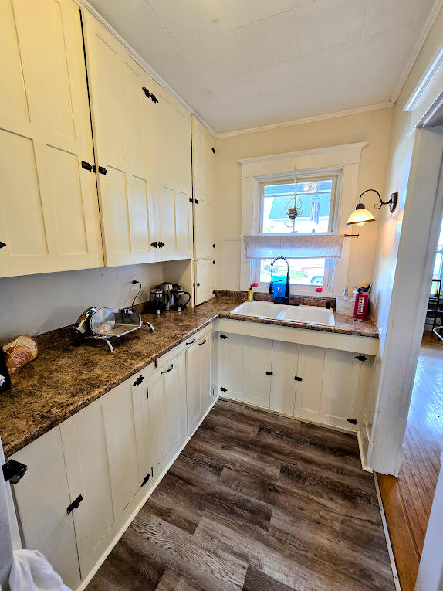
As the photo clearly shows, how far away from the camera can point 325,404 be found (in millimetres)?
2068

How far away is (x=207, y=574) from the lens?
116 centimetres

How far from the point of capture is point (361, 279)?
2266mm

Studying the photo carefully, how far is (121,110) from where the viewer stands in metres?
1.46

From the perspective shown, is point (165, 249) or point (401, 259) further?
point (165, 249)

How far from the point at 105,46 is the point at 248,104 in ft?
3.72

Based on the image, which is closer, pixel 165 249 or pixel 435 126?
pixel 435 126

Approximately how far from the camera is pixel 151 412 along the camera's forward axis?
1446mm

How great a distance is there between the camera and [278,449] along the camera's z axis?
1869 mm

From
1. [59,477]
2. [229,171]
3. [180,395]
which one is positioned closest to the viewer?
[59,477]

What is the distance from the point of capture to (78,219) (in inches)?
50.1

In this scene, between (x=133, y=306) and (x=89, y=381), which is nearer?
(x=89, y=381)

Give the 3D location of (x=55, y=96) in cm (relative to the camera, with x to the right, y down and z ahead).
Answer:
(-76, -91, 112)

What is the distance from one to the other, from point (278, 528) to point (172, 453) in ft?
2.55

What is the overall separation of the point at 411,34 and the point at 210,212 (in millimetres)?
1812

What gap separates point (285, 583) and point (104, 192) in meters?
2.15

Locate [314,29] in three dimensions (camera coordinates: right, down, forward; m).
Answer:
(0.50, -1.44, 1.33)

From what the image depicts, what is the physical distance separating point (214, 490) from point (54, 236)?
172 centimetres

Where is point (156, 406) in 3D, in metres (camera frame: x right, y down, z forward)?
(-0.39, 0.67, 1.48)

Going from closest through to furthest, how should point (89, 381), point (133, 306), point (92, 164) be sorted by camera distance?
point (89, 381), point (92, 164), point (133, 306)

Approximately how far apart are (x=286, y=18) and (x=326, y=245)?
5.05 feet

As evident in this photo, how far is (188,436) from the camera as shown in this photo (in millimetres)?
1931

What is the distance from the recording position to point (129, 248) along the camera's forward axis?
1.60 m
